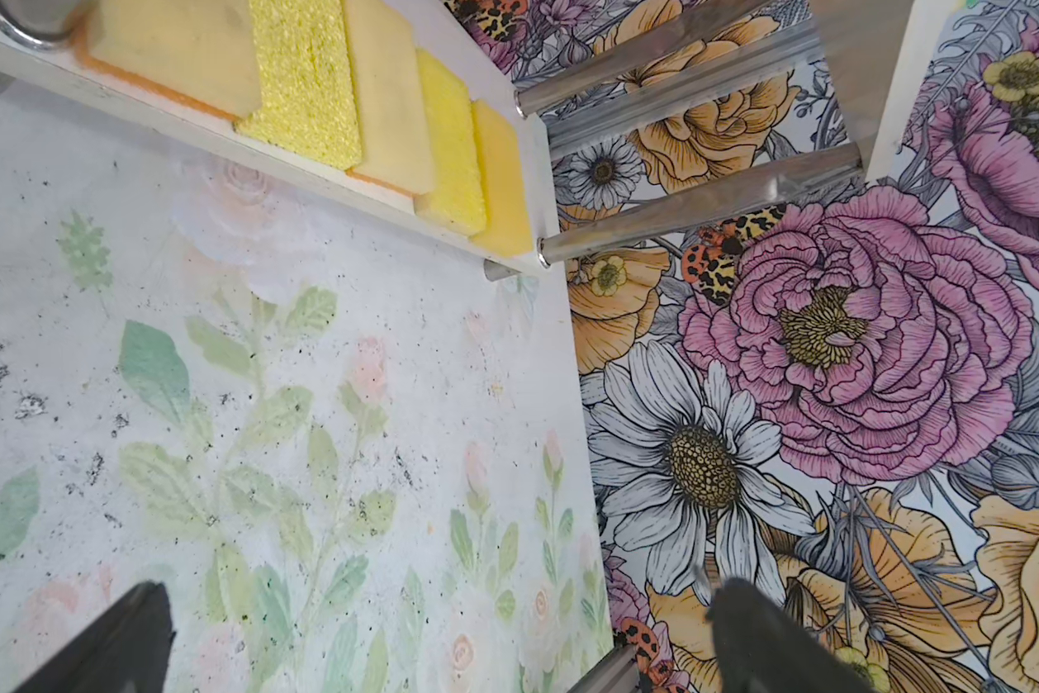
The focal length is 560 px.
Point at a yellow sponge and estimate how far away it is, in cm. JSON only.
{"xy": [456, 201], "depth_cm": 39.4}
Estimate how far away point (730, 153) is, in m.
0.82
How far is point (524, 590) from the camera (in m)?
0.53
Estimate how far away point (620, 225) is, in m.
0.52
